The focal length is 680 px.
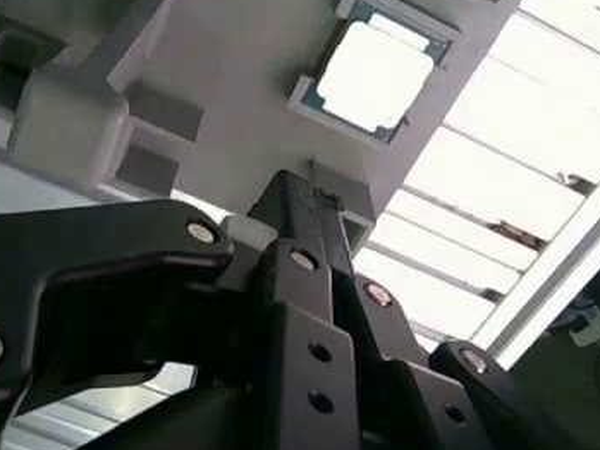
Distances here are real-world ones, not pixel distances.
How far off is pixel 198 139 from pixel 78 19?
80mm

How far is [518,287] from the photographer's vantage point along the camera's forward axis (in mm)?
401

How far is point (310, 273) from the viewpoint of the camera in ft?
0.388

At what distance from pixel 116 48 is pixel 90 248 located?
15.2 cm

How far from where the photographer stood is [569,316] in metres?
1.390

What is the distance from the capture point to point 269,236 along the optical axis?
0.136 meters

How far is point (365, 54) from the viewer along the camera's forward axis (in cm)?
30.9

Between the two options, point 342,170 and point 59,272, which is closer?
point 59,272

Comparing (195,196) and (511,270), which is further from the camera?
(511,270)

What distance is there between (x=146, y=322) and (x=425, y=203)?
28.0 centimetres

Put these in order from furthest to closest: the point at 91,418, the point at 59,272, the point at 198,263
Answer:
the point at 91,418
the point at 198,263
the point at 59,272

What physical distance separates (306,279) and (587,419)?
1.682 m

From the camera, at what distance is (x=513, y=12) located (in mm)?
316

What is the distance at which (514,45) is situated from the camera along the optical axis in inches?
13.03

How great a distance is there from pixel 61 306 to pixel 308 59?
0.254m

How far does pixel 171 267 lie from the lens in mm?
103

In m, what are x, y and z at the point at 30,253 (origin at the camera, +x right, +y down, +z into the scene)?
(-0.035, 0.004, 0.086)

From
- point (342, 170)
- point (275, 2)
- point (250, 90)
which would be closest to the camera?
point (275, 2)

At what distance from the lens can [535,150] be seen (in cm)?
35.8

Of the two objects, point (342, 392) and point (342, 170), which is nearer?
point (342, 392)

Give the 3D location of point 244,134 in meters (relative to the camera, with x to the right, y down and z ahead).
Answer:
(-0.028, -0.045, 0.342)

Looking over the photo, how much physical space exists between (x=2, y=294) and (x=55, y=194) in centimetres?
30.4

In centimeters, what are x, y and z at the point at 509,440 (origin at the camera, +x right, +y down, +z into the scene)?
(3.2, 3.3, 10.5)
